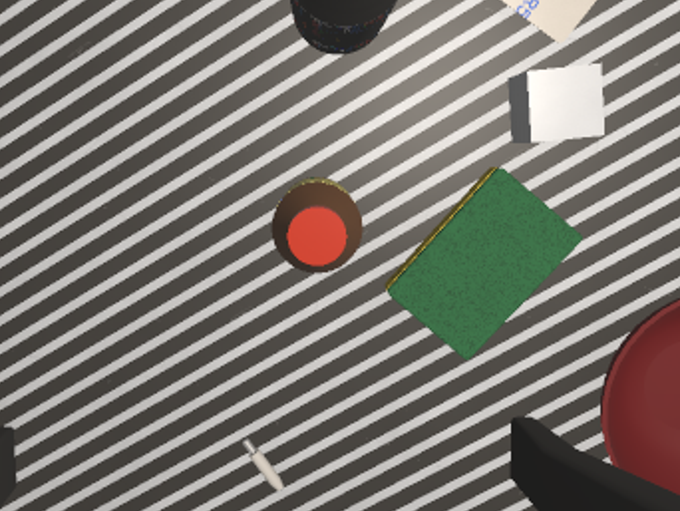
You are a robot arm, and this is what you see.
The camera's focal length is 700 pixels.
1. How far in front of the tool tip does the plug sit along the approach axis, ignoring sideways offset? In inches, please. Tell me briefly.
The plug is 12.7 in ahead.
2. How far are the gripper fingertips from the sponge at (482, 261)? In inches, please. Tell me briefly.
The fingertips are 12.8 in from the sponge at (482, 261).
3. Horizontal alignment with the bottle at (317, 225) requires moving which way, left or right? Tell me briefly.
right
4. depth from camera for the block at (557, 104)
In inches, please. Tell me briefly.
About 16.1 in.
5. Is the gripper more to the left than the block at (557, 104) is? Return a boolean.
True
